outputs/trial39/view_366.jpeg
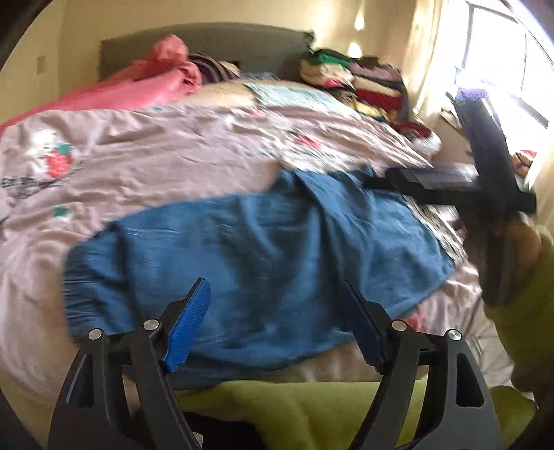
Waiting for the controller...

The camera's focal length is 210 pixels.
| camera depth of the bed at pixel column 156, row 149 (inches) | 13.0 |
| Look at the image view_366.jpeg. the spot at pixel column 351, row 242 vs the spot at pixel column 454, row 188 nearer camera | spot at pixel column 454, row 188 |
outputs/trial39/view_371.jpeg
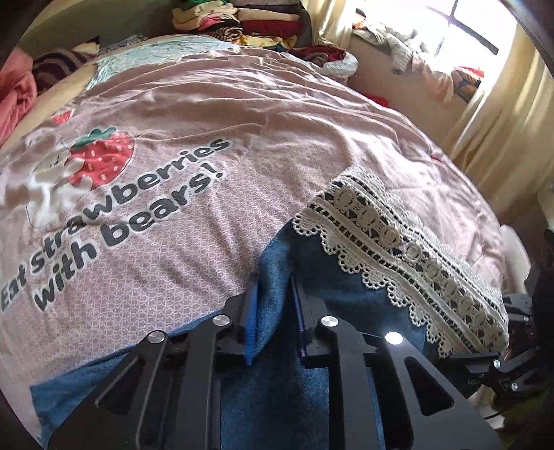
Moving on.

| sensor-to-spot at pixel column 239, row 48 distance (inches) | 16.3 |
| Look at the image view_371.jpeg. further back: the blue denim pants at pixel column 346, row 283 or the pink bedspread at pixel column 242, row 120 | pink bedspread |
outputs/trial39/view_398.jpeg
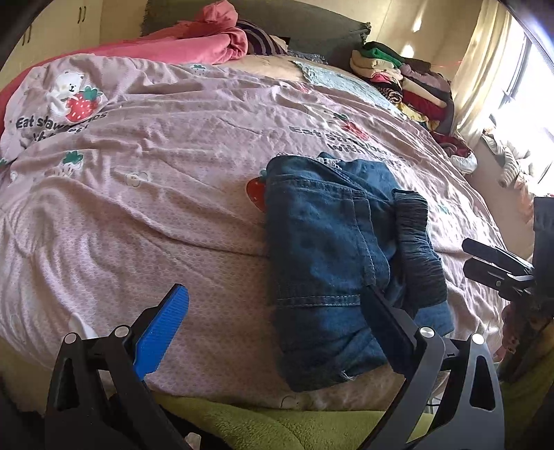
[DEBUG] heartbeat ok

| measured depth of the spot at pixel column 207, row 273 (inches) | 5.9 |
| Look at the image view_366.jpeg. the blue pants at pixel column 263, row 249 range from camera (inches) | 8.0 |
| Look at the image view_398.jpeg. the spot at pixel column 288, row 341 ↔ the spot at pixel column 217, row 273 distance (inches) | 2.8 |
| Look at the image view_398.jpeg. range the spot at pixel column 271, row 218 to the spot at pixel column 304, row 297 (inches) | 2.6 |
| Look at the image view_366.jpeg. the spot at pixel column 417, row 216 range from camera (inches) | 11.6 |
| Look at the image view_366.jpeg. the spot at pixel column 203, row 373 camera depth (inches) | 4.6 |
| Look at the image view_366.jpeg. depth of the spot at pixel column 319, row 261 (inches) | 8.1 |
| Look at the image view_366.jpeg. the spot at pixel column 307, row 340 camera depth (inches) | 6.1 |
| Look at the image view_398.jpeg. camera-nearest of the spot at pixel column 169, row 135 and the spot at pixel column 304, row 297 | spot at pixel column 304, row 297 |
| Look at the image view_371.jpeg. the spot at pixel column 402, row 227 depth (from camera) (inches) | 5.0 |
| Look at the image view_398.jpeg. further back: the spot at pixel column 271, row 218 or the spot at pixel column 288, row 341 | spot at pixel column 271, row 218 |
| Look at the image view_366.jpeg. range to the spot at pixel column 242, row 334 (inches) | 5.8 |
